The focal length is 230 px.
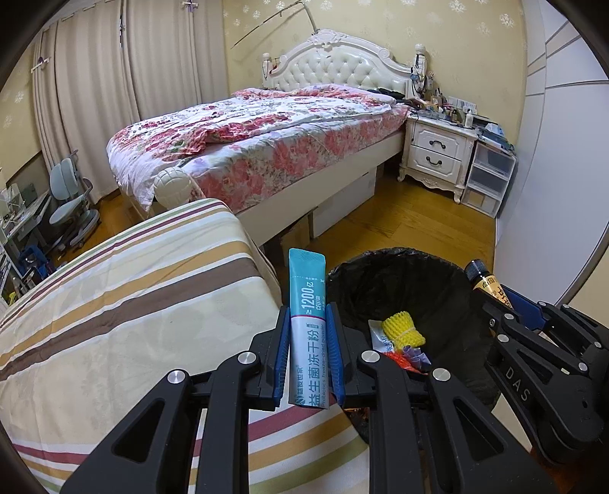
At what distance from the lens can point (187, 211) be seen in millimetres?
313

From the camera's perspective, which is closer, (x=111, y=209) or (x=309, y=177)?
(x=309, y=177)

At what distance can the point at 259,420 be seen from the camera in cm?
12.3

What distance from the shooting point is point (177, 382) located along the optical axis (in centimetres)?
6.1

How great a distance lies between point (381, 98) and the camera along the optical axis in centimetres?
124.7

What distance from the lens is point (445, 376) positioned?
62mm

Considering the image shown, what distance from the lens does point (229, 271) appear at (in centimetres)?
22.2

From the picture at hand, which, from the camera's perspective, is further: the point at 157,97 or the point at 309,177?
the point at 157,97

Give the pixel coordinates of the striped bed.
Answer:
(133, 304)

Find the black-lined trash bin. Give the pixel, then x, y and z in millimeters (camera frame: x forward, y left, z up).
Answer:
(381,274), at (344, -112, -28)

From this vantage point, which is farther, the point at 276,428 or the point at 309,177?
the point at 309,177

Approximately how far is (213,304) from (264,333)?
116 millimetres

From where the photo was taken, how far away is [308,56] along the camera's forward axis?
5.819 ft

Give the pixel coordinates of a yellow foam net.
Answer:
[402, 329]

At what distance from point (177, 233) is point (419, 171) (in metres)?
1.747

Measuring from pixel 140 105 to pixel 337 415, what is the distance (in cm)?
302.0

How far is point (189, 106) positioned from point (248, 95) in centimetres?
94.5

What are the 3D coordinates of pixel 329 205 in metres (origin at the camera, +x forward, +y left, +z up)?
(1.179, -0.112, 0.257)

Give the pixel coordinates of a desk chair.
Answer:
[69, 205]

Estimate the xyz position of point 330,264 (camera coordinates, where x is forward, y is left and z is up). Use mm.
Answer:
(1104, -107, -41)

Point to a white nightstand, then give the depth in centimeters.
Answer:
(438, 152), 135.9 centimeters

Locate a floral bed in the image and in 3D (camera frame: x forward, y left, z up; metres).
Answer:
(267, 133), at (0.684, 0.133, 0.401)

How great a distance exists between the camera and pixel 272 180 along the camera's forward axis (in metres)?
0.740
